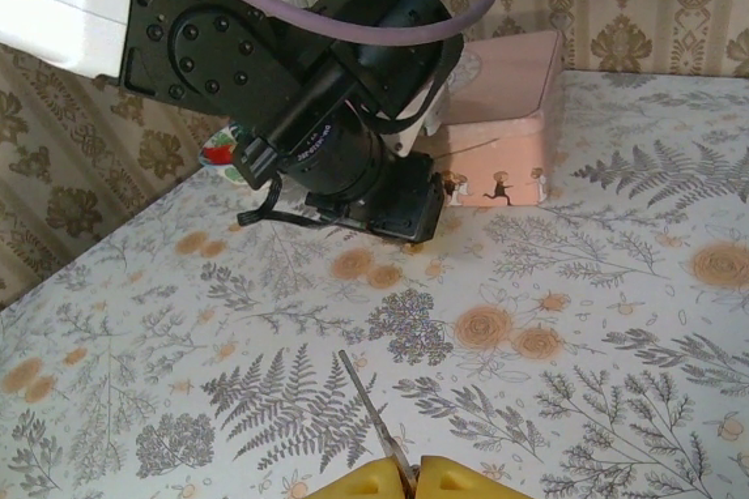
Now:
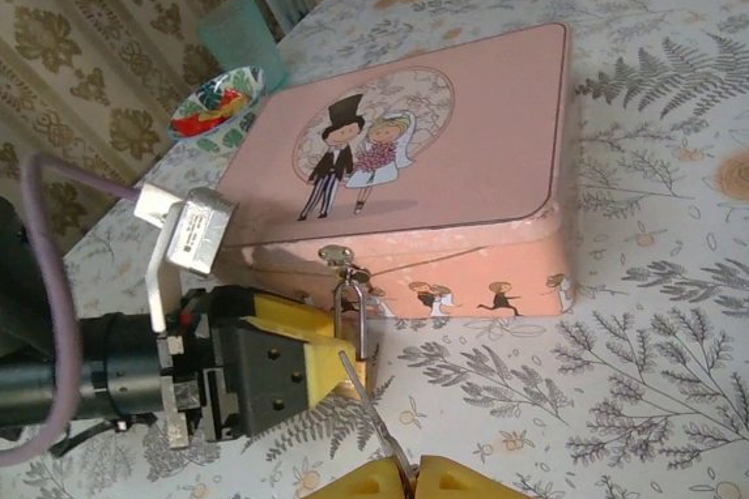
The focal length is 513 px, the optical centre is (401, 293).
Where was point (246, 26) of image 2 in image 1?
hidden
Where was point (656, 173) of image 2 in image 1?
[640, 253]
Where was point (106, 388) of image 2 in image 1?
moved
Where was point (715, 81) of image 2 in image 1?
[696, 182]
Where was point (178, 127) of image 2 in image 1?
[208, 154]
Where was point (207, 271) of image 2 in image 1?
moved
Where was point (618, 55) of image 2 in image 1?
[615, 148]
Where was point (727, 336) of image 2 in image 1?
[689, 399]
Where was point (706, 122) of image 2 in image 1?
[686, 215]
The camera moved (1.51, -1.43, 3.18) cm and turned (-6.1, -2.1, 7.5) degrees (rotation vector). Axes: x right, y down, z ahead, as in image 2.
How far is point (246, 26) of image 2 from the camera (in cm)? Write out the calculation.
Match in image 1: hidden, so can't triangulate
Depth by eye ≈ 56.8 cm
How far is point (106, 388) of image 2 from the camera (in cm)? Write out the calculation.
Match in image 1: it moved, so can't triangulate
Depth by eye ≈ 25.3 cm
